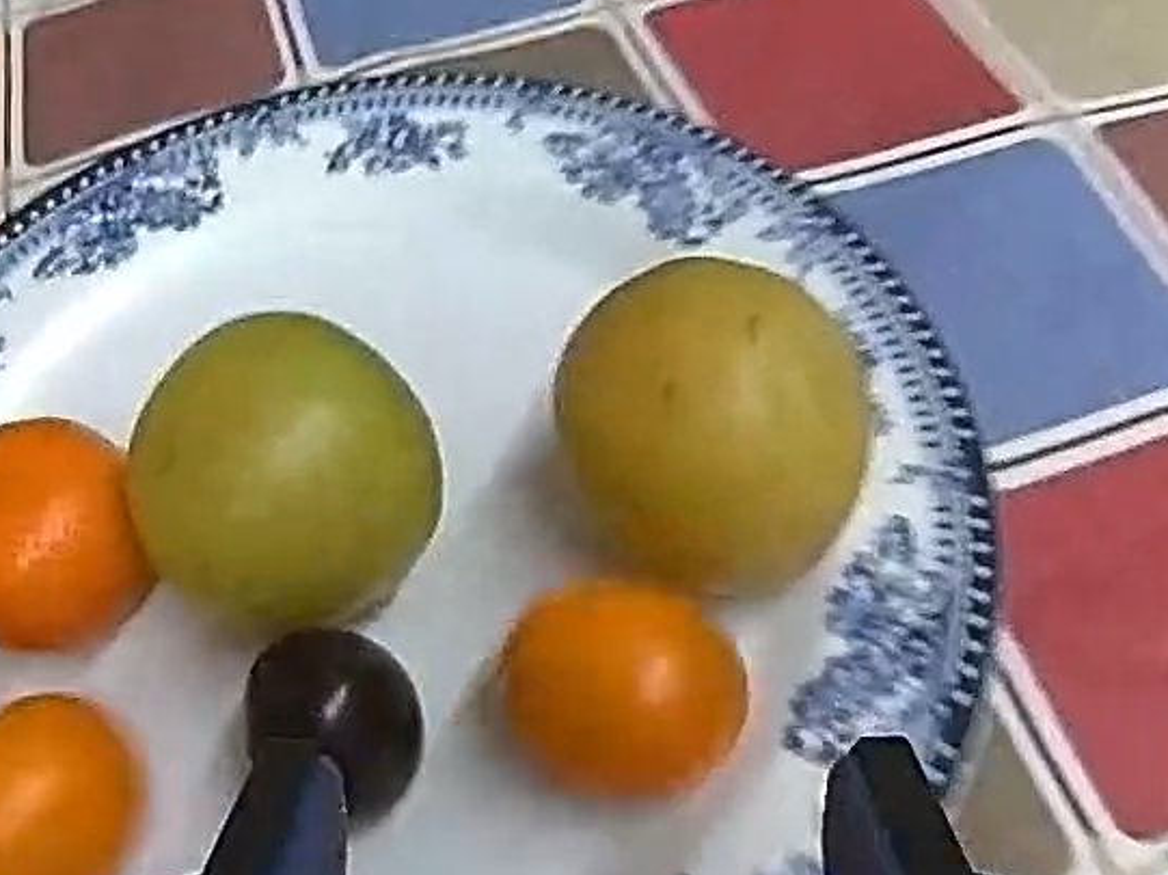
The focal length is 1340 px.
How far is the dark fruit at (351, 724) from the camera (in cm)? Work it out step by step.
Real size ≈ 2.8 cm
Edges: (255, 659), (418, 769)
Size in pixels = √((418 - 255)² + (769 - 659)²) = 197 px
Distance = focal length · real size / size in pixels = 1340 · 2.8 / 197 = 19.0 cm
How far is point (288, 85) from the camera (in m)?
0.306
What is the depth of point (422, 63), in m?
0.306
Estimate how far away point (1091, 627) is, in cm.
20.5
